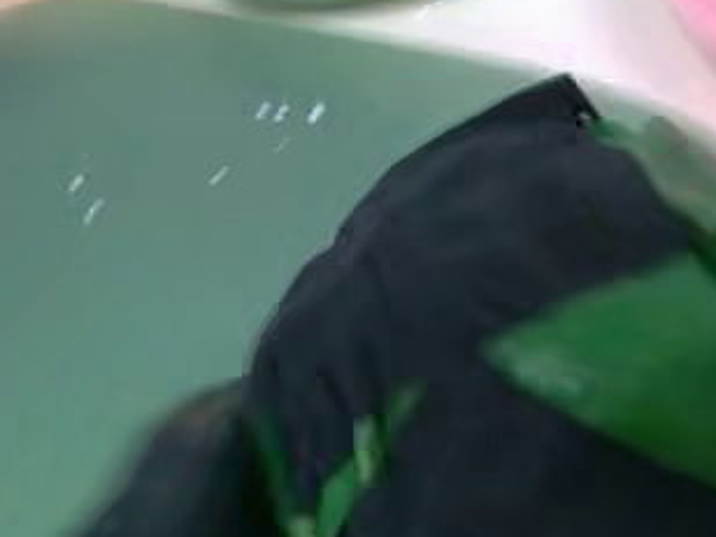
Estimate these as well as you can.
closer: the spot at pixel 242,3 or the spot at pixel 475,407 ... spot at pixel 475,407
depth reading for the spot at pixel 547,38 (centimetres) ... 19
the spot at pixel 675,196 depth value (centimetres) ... 7
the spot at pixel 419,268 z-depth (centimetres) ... 7
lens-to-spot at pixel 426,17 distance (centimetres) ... 21
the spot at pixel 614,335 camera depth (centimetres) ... 6
